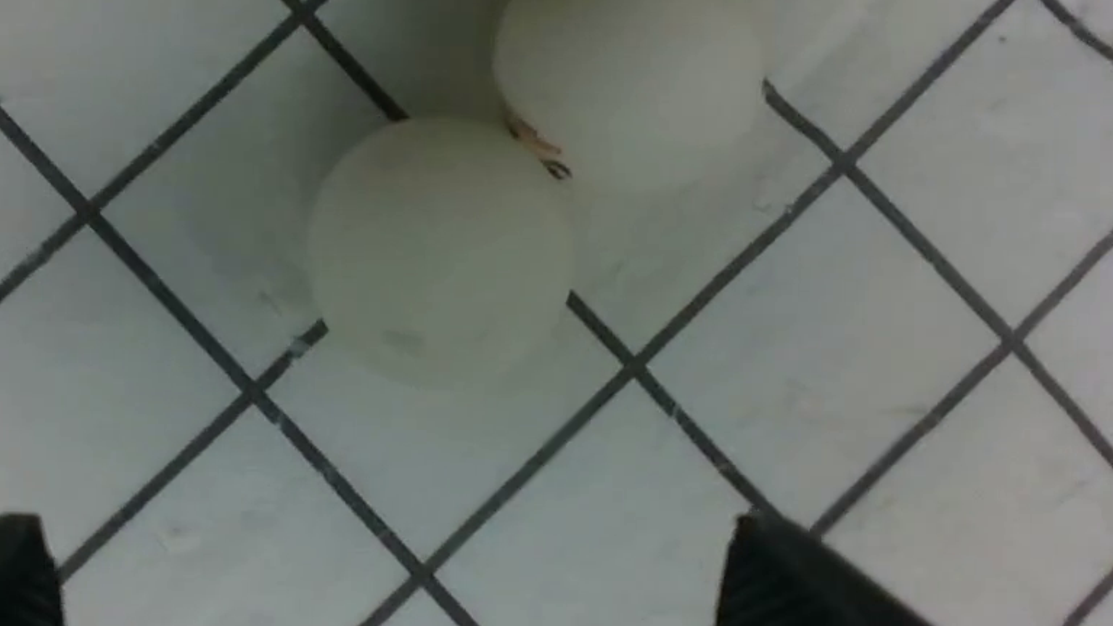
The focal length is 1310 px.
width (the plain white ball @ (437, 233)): 3.8 cm
